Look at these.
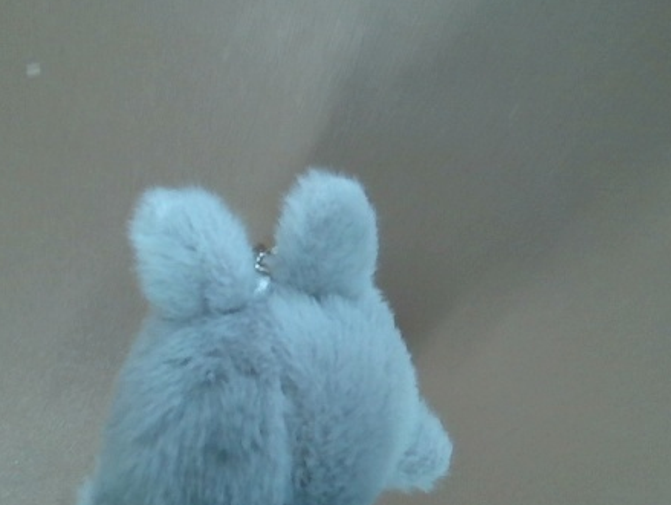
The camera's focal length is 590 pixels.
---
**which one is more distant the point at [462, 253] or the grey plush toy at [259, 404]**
The point at [462, 253].

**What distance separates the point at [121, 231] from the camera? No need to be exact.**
Somewhere near 21 cm.

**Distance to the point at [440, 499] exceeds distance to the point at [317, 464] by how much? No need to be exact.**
About 11 cm further away.

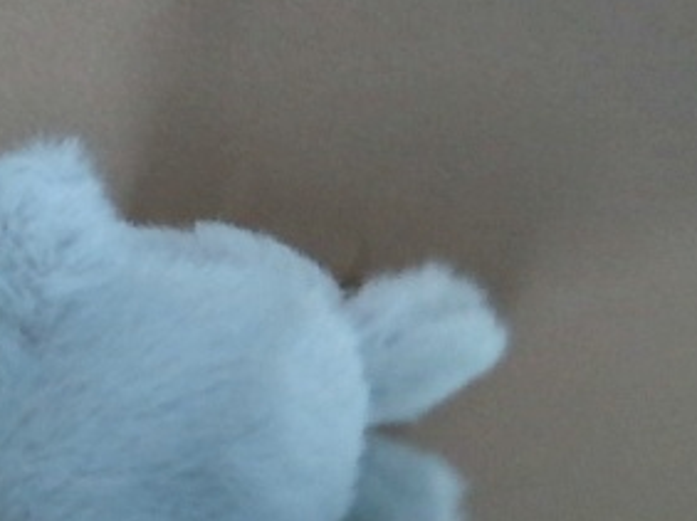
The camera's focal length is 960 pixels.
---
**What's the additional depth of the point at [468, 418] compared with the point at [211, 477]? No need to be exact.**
It's 9 cm deeper.

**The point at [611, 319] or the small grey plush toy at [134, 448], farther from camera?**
The point at [611, 319] is further away.

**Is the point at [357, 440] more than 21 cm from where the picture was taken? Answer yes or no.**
No

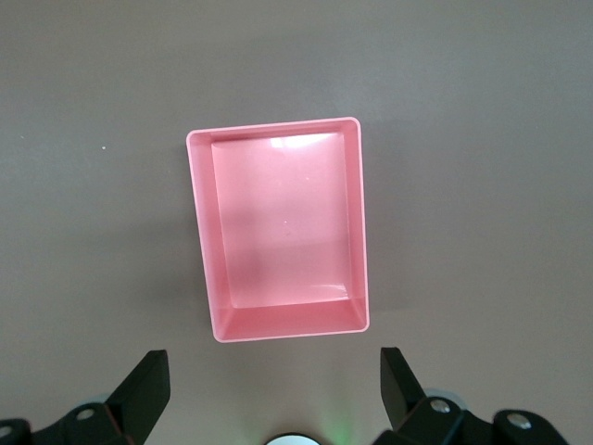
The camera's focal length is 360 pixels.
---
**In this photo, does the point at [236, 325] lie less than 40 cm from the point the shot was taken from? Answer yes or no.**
No

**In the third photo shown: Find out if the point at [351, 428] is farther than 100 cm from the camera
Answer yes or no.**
No

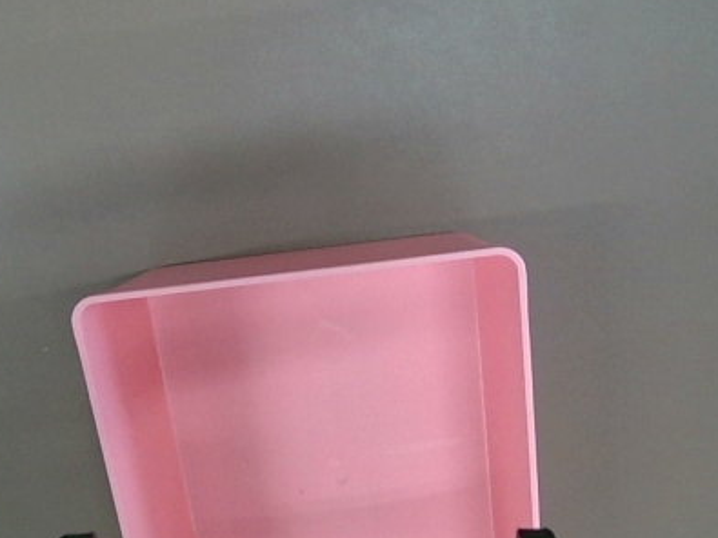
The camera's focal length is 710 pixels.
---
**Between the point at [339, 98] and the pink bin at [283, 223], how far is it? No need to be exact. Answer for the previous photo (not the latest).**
Best guess: 23 cm.

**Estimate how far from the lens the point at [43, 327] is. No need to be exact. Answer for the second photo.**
It's roughly 12 cm from the lens.

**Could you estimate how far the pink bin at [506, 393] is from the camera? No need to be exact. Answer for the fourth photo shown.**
The pink bin at [506, 393] sits about 43 cm away.

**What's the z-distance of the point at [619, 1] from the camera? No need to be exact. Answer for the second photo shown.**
The point at [619, 1] sits about 18 cm away.

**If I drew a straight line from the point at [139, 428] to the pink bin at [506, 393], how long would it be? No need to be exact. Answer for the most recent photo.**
Roughly 23 cm in a straight line.

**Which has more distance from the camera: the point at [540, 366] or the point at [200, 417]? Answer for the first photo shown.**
the point at [540, 366]

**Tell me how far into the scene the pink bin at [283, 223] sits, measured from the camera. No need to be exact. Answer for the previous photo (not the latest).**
About 62 cm.

